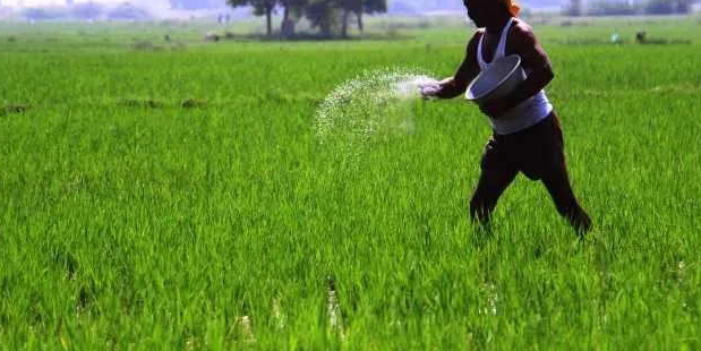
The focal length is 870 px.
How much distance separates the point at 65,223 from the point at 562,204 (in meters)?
2.31

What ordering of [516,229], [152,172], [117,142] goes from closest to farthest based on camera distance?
1. [516,229]
2. [152,172]
3. [117,142]

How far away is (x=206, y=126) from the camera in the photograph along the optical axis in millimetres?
8612

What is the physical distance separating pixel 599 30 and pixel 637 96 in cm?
4933

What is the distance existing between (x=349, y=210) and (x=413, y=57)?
17421 mm

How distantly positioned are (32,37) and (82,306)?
54589mm

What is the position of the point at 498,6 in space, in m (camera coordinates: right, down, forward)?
(0.57, -0.65, 3.39)

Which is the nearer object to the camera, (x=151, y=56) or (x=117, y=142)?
(x=117, y=142)

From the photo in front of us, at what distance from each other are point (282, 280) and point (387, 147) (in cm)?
370

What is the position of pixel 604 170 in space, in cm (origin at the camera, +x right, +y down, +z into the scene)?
(165, -3, 570)

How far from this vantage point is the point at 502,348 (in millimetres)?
2464

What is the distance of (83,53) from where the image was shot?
94.5ft

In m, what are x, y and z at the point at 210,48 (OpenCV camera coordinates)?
(-5.83, -5.28, 36.16)

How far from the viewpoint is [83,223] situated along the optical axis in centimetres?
426

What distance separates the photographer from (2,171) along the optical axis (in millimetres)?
5971

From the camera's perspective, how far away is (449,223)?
4.14 metres

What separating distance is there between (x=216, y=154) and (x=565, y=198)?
3.72 m

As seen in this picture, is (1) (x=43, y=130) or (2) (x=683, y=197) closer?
(2) (x=683, y=197)

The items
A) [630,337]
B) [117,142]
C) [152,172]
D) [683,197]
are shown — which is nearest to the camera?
[630,337]

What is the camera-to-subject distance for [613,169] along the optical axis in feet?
18.8

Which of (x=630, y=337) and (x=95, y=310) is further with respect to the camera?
(x=95, y=310)

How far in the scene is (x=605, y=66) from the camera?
1619 cm

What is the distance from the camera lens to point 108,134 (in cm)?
807
